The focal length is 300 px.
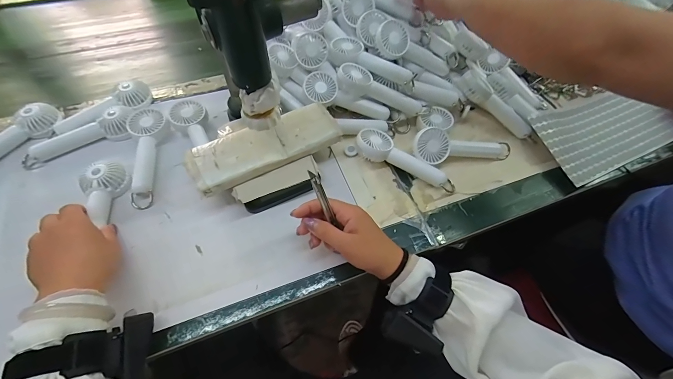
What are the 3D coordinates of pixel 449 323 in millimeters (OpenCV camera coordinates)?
(128, 151, 338)

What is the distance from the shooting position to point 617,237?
1.692 feet

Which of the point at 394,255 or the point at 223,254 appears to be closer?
the point at 394,255

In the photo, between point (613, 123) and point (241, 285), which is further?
point (613, 123)

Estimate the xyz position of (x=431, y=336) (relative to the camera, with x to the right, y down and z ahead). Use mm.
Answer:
(108, 168, 343)

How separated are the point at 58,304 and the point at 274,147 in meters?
0.278

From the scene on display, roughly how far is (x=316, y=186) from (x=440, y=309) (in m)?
0.200

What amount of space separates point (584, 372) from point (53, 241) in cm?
55.4

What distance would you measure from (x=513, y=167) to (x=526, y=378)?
1.031ft

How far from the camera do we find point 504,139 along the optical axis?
20.50 inches

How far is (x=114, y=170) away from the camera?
427 millimetres

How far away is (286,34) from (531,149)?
49.4 centimetres

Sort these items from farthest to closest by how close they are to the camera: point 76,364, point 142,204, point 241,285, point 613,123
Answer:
1. point 613,123
2. point 142,204
3. point 241,285
4. point 76,364

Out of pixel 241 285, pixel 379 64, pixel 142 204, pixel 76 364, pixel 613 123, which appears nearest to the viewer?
pixel 76 364

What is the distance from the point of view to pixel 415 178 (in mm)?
465

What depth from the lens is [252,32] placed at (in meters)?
0.290

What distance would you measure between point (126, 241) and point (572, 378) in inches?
20.76

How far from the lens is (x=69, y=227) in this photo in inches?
13.26

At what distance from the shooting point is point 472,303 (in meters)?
0.320

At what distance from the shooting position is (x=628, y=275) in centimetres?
47.2

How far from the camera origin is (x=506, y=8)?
1.275 feet

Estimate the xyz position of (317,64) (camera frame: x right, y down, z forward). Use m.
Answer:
(-0.031, -0.211, 0.507)

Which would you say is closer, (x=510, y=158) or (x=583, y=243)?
(x=510, y=158)
